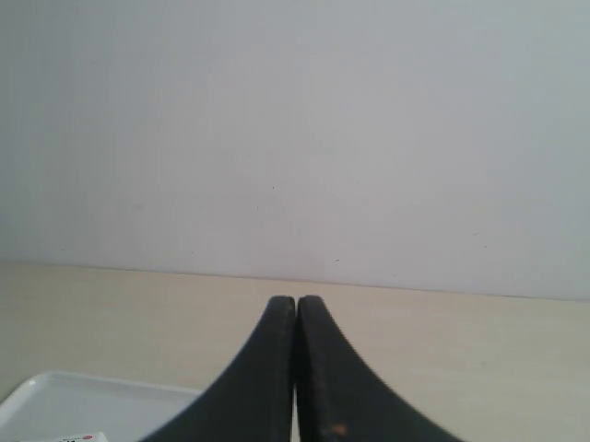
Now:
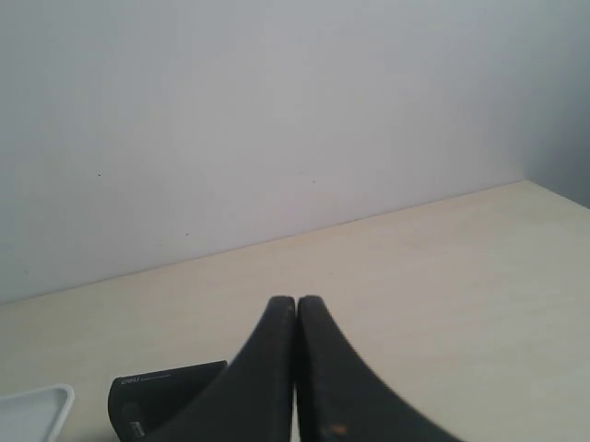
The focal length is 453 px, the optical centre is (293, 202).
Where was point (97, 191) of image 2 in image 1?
[271, 201]
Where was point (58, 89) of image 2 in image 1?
[262, 106]
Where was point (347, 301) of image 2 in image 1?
[502, 407]
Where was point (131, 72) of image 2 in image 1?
[333, 103]
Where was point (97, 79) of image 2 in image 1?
[299, 104]
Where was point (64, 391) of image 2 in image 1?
hidden
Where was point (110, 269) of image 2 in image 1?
[264, 269]
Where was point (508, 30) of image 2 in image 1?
out of view
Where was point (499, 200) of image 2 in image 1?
out of view
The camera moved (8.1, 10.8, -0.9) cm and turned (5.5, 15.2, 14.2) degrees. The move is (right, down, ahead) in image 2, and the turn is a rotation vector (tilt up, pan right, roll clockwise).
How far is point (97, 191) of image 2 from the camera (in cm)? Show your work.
Same point in image 1: (271, 201)
Lens distortion: small
Corrected for the turn = (271, 201) rotated by (-5.5, -15.2, -14.2) degrees = (153, 267)
Disparity in y = 267 - 191 = 76 px
Pixels from centre = 267 - 202 = 65 px
Depth = (focal length * move down - pixels from centre * move ahead) / disparity = (453 * 10.8 - 65 * (-0.9)) / 76 = (4892.4 - (-58.5)) / 76 = 4950.9 / 76 = 65.1 cm
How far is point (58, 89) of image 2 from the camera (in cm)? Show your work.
Same point in image 1: (262, 106)
Lens distortion: small
Corrected for the turn = (262, 106) rotated by (-5.5, -15.2, -14.2) degrees = (120, 172)
Disparity in y = 172 - 89 = 83 px
Pixels from centre = 172 - 202 = -30 px
Depth = (focal length * move down - pixels from centre * move ahead) / disparity = (453 * 10.8 - (-30) * (-0.9)) / 83 = (4892.4 - 27) / 83 = 4865.4 / 83 = 58.6 cm
